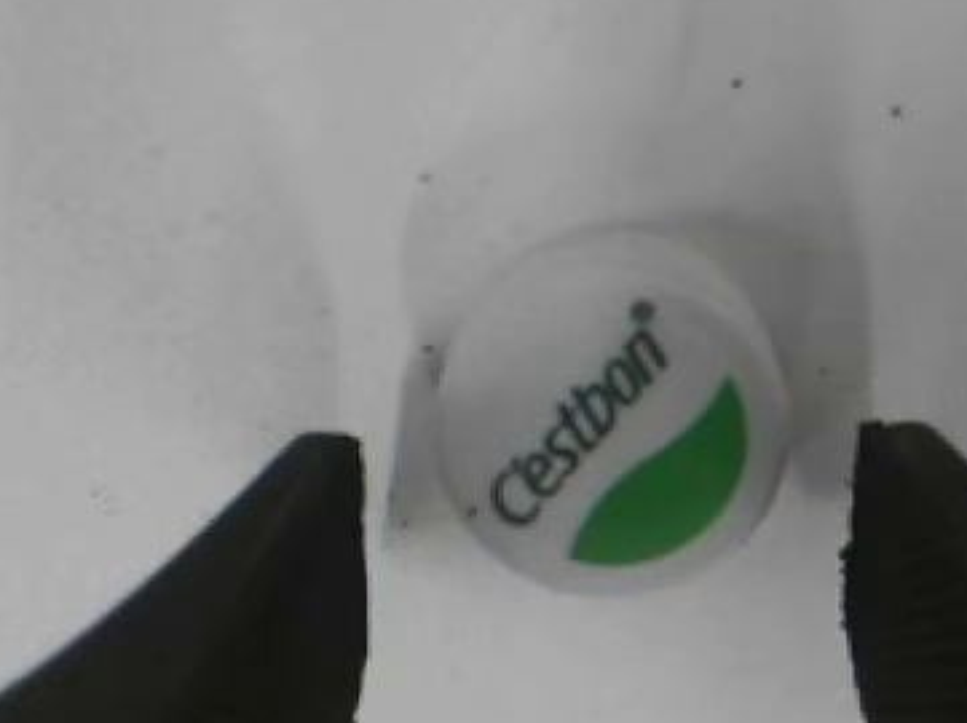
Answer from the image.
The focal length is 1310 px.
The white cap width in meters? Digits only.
0.029
